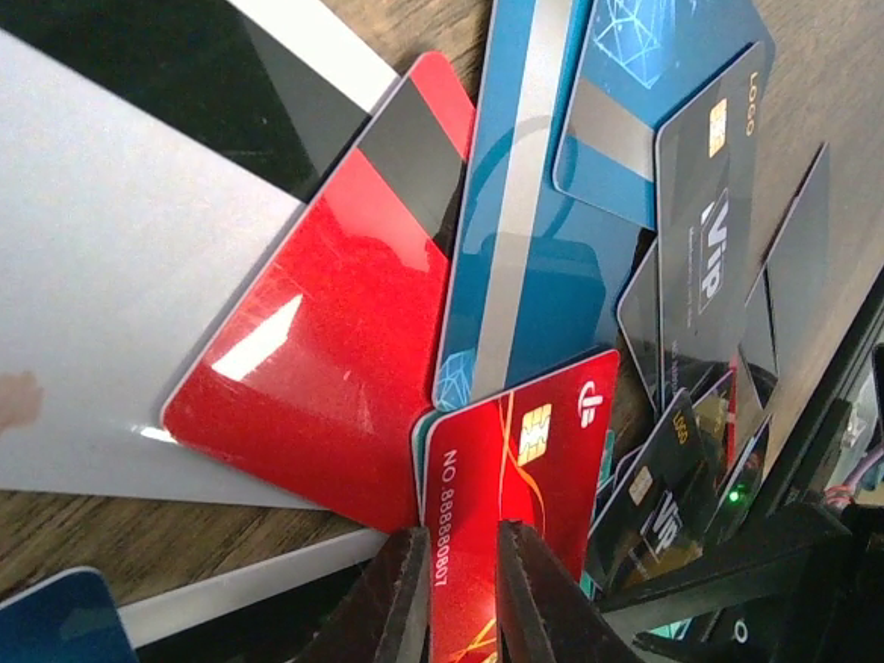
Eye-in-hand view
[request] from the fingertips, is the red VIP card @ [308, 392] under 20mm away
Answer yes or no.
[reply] No.
